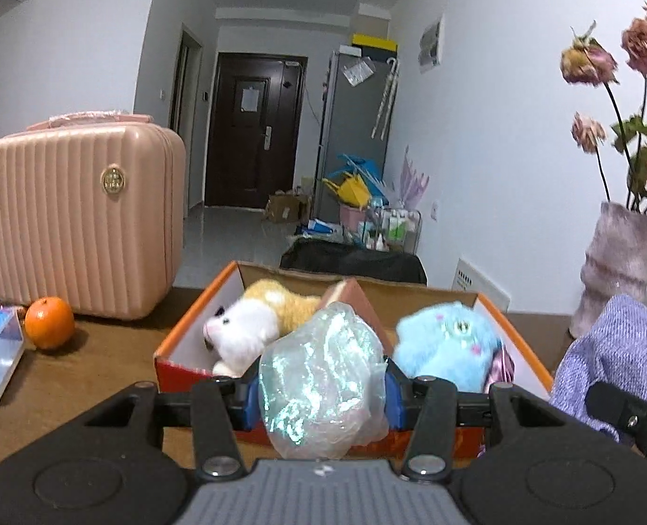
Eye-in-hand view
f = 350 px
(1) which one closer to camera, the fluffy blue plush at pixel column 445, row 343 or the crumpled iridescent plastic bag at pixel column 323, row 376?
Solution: The crumpled iridescent plastic bag
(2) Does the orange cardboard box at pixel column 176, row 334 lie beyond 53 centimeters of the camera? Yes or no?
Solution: No
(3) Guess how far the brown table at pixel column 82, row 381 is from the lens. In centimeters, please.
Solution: Around 27.3 centimeters
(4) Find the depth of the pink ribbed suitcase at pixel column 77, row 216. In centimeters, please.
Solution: Around 32.4 centimeters
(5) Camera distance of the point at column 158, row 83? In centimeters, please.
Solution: Around 247.6 centimeters
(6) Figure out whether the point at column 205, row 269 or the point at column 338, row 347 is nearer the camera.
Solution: The point at column 338, row 347
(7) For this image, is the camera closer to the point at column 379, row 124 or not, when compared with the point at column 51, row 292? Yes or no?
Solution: No
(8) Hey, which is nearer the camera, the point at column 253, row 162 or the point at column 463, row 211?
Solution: The point at column 463, row 211
